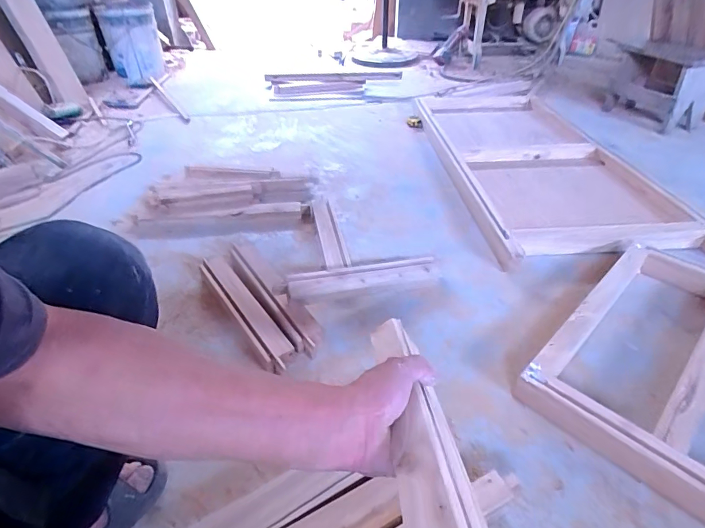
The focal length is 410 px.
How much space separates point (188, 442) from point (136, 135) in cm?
190.0

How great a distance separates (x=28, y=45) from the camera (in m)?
1.812

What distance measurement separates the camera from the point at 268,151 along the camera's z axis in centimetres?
171.8

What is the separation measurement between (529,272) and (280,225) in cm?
68.0

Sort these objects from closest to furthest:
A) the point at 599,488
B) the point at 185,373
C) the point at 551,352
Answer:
the point at 185,373 < the point at 599,488 < the point at 551,352

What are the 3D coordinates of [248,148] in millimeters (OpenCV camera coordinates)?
(-434, -484, 1729)

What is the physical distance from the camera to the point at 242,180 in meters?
1.319

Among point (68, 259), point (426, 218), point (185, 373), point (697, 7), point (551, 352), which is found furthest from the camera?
point (697, 7)

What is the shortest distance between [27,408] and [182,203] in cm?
100.4

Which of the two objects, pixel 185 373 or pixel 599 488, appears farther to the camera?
pixel 599 488

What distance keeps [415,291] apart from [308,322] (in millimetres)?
262

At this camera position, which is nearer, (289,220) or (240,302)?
(240,302)

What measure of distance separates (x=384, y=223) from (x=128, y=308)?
894 mm

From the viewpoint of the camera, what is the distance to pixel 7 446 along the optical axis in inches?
13.44

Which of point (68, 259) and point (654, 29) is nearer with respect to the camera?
point (68, 259)

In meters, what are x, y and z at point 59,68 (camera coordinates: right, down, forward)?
(-1.333, -0.893, 1.882)

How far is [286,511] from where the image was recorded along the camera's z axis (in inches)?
21.33

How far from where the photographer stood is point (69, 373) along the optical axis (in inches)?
11.34

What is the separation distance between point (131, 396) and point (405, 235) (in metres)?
0.918

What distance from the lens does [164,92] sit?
2.209m

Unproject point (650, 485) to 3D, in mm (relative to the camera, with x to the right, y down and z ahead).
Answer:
(423, 315, 586)

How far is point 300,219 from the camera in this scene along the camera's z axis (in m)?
1.204

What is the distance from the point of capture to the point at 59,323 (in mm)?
305
